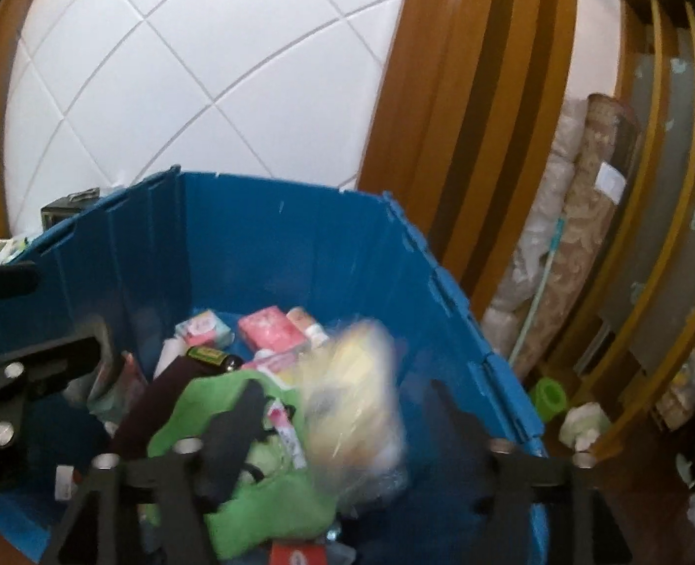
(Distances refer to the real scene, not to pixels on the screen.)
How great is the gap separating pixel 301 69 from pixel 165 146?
422 mm

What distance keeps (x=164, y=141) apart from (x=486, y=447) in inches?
36.24

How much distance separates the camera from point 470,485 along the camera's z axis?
0.195 ft

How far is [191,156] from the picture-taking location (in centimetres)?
70.4

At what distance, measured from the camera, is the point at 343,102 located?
0.708 meters

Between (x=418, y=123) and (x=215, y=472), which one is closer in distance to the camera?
(x=215, y=472)

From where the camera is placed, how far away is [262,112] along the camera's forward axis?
689mm

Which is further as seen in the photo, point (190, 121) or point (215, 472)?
point (190, 121)

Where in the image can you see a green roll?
(551, 397)

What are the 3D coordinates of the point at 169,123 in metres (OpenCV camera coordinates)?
(-0.484, -0.443, 0.643)

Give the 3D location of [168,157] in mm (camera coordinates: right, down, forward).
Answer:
(-496, -356, 690)

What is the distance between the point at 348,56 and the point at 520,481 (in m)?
0.875

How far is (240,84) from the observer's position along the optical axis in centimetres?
63.7

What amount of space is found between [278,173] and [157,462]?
2.663 ft

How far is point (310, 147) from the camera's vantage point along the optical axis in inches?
29.90

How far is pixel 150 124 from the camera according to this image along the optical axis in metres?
0.628

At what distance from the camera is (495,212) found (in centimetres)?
66.6

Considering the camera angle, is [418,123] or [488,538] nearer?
[488,538]
